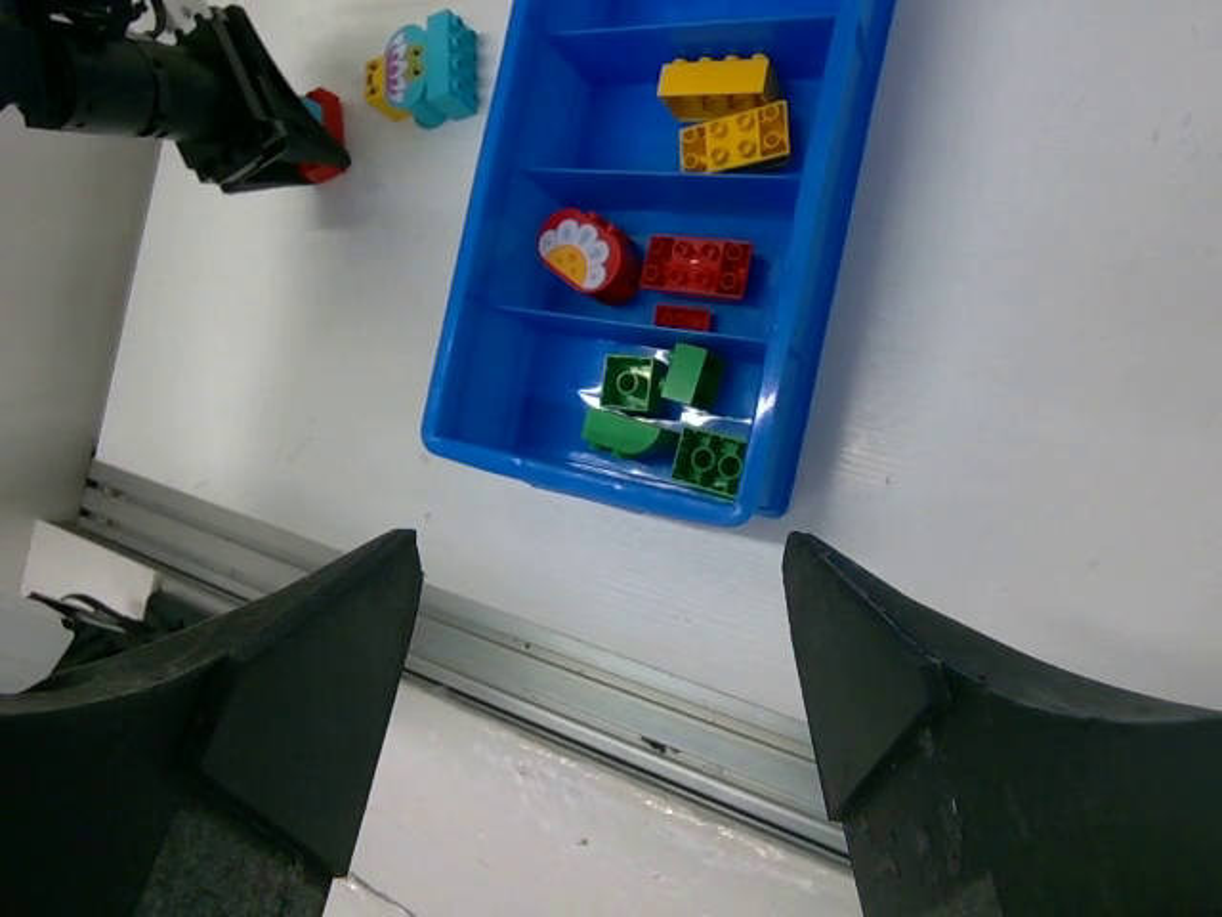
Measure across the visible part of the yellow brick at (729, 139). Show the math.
Actual span ~ 6.1 cm
Opposite edges: (681, 148), (786, 130)
Apparent span = sqrt((786 - 681)**2 + (148 - 130)**2) = 107 px
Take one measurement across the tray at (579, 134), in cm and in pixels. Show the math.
Actual span ~ 20.6 cm
Opposite edges: (472, 194), (837, 271)
Apparent span = sqrt((837 - 472)**2 + (271 - 194)**2) = 373 px
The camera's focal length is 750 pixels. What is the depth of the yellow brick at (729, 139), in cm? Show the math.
Depth = focal length * actual span / apparent span = 750 * 6.1 / 107 = 42.8 cm
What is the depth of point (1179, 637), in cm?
33.3
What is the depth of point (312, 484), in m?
0.57
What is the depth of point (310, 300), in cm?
59.1
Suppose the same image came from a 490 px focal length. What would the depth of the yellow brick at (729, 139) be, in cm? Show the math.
Depth = focal length * actual span / apparent span = 490 * 6.1 / 107 = 27.9 cm
